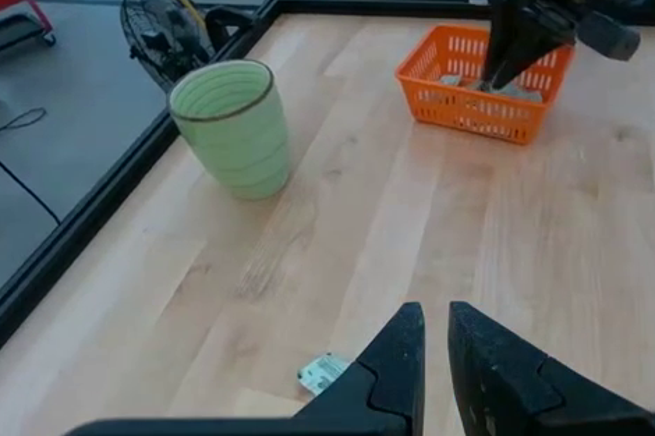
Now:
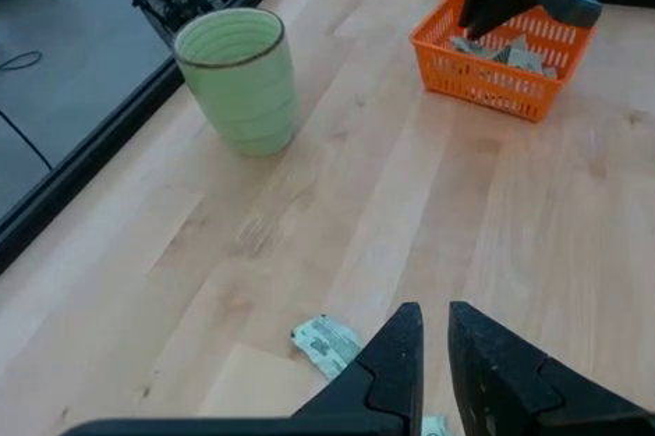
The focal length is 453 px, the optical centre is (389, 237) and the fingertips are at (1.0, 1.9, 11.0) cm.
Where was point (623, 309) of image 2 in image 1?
[627, 324]
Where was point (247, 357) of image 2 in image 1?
[256, 400]
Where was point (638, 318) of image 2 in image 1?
[643, 332]
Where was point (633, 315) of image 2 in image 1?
[637, 329]
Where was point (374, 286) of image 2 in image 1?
[377, 320]
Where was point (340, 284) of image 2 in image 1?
[344, 322]
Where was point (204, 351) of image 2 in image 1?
[214, 398]
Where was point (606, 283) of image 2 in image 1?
[608, 298]
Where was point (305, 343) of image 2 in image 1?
[313, 383]
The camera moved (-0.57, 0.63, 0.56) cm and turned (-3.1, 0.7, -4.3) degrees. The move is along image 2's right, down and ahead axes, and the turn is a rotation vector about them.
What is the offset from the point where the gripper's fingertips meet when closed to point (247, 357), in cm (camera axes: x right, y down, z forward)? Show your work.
In image 1: (256, 400)
Lens distortion: small
With the camera's turn undone = (256, 400) rotated by (3.1, -0.7, 4.3) degrees = (242, 363)
Disparity in y = 363 - 357 = 6 px, too small to triangulate
Estimated depth ≈ 30.0 cm
Right of the camera = (x - centre x) · depth / focal length = (247 - 389) · 30.0 / 453 = -9.4 cm
Down from the camera = (y - centre y) · depth / focal length = (357 - 237) · 30.0 / 453 = 7.9 cm
From the fingertips = (right, down, depth) - fingertips = (-9.4, 7.9, 30.0) - (1.0, 1.9, 11.0) = (-10.4, 6.0, 19.0) cm
Between the fingers? no
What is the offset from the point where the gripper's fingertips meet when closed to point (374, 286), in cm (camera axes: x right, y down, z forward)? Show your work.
In image 1: (377, 320)
Lens distortion: small
With the camera's turn undone = (377, 320) rotated by (3.1, -0.7, 4.3) degrees = (366, 294)
Disparity in x = 366 - 374 = -8 px, too small to triangulate
Estimated depth ≈ 32.9 cm
Right of the camera = (x - centre x) · depth / focal length = (374 - 389) · 32.9 / 453 = -1.1 cm
Down from the camera = (y - centre y) · depth / focal length = (286 - 237) · 32.9 / 453 = 3.6 cm
From the fingertips = (right, down, depth) - fingertips = (-1.1, 3.6, 32.9) - (1.0, 1.9, 11.0) = (-2.1, 1.7, 21.9) cm
Between the fingers? no
